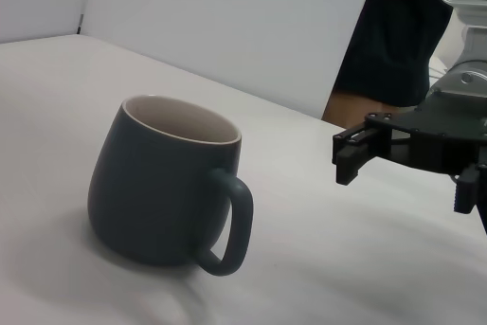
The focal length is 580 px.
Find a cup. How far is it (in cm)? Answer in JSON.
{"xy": [164, 179], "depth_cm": 34.2}
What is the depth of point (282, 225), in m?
0.473
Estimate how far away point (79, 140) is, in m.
0.516
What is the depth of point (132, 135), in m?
0.346
